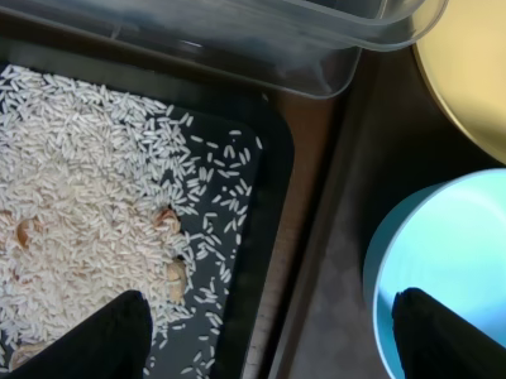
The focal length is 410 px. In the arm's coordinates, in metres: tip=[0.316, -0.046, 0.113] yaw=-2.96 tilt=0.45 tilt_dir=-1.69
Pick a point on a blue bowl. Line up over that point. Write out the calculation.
Blue bowl: pixel (493, 279)
Going straight down, the gripper lands at: (233, 225)
Offset right in the picture ≈ 0.147 m
Offset up in the picture ≈ -0.032 m
Picture right, in the arm's axes = (cos(yaw), sin(yaw)) = (cos(-2.96), sin(-2.96)) = (-0.984, -0.181)
Picture up, in the arm's axes = (-sin(yaw), cos(yaw)) = (0.181, -0.984)
Move = offset right × picture right + offset up × picture up = 0.147 × (-0.984, -0.181) + (-0.032) × (0.181, -0.984) = (-0.150, 0.005) m
Goal = tip + move = (0.316, -0.046) + (-0.150, 0.005) = (0.166, -0.041) m
Length of the move = √((-0.150)² + 0.005²) = 0.150 m
Lined up to begin with (within 0.02 m)? 0.150 ≥ 0.02, so no
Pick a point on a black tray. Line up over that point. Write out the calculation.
Black tray: pixel (228, 253)
Going straight down, the gripper lands at: (233, 225)
Offset right in the picture ≈ -0.002 m
Offset up in the picture ≈ -0.015 m
Picture right, in the arm's axes = (cos(yaw), sin(yaw)) = (cos(-2.96), sin(-2.96)) = (-0.984, -0.181)
Picture up, in the arm's axes = (-sin(yaw), cos(yaw)) = (0.181, -0.984)
Move = offset right × picture right + offset up × picture up = -0.002 × (-0.984, -0.181) + (-0.015) × (0.181, -0.984) = (-0.001, 0.015) m
Goal = tip + move = (0.316, -0.046) + (-0.001, 0.015) = (0.315, -0.031) m
Length of the move = √((-0.001)² + 0.015²) = 0.015 m
Lined up to begin with (within 0.02 m)? 0.015 < 0.02, so yes
